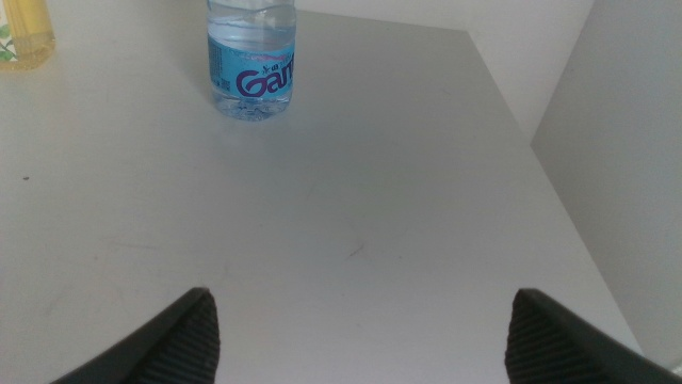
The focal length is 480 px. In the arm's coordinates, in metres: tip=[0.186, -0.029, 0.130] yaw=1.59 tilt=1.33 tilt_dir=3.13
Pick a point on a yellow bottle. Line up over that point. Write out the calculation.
Yellow bottle: pixel (27, 36)
Spot straight below the gripper: below the image
Gap right in the image ≈ -0.267 m
Gap up in the image ≈ 0.326 m
Image right, in the arm's axes = (cos(yaw), sin(yaw)) = (cos(1.59), sin(1.59)) = (-0.019, 1.000)
Image up, in the arm's axes = (-sin(yaw), cos(yaw)) = (-1.000, -0.019)
Move = gap right × image right + gap up × image up = -0.267 × (-0.019, 1.000) + 0.326 × (-1.000, -0.019) = (-0.321, -0.273) m
Goal = tip + move = (0.186, -0.029) + (-0.321, -0.273) = (-0.135, -0.302) m
Length of the move = √((-0.321)² + (-0.273)²) = 0.421 m
Lined up already (within 0.02 m)? 0.421 ≥ 0.02, so no
